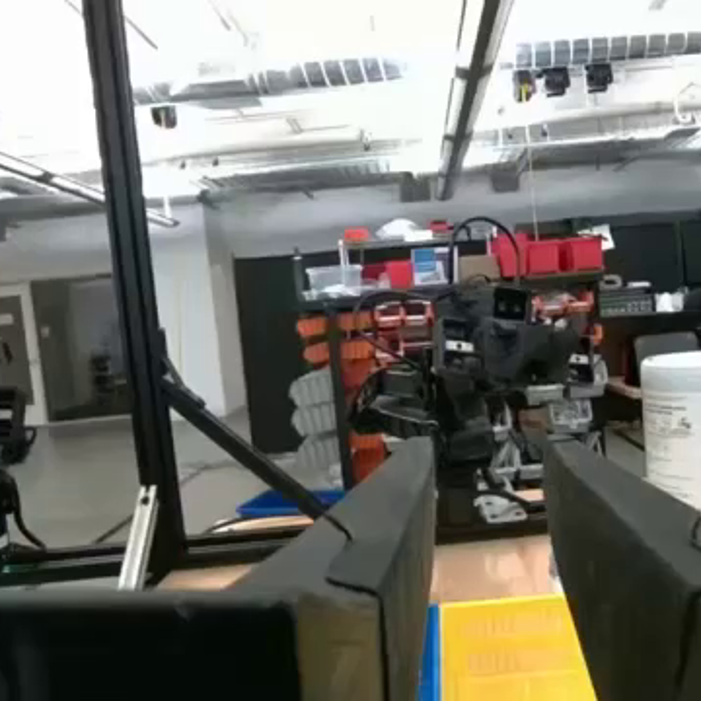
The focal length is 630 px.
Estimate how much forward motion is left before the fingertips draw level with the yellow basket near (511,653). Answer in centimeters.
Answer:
26.9
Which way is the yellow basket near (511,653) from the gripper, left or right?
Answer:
right
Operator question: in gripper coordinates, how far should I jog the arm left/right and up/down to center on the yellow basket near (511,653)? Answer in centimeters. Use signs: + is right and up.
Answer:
5.4, -32.3
